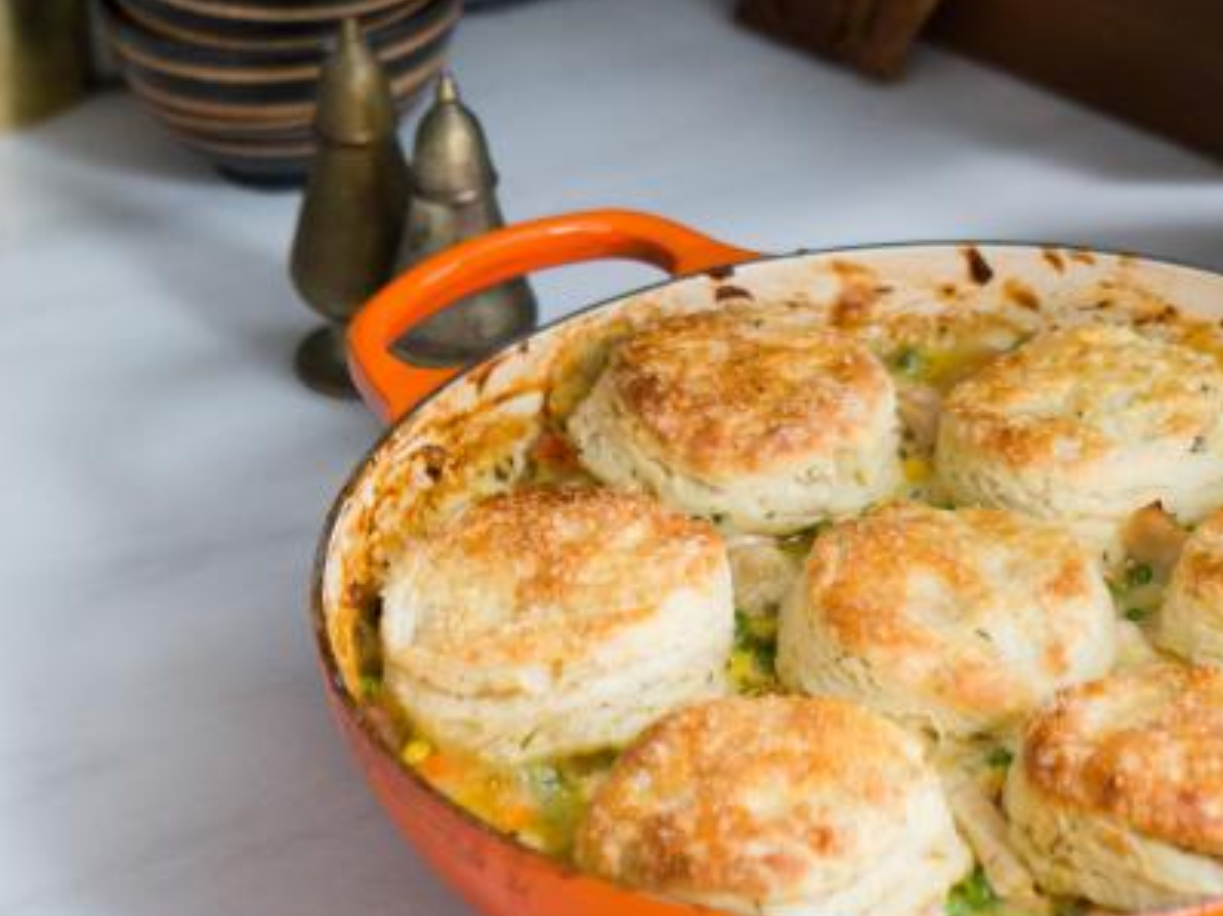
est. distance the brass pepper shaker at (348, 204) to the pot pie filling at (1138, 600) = 11.9 inches.
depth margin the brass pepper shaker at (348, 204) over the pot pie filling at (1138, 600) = 6.7 inches.
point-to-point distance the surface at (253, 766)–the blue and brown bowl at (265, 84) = 12.2 inches.
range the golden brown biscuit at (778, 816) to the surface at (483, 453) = 8.5 inches.
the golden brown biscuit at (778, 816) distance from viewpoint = 32.9 inches.
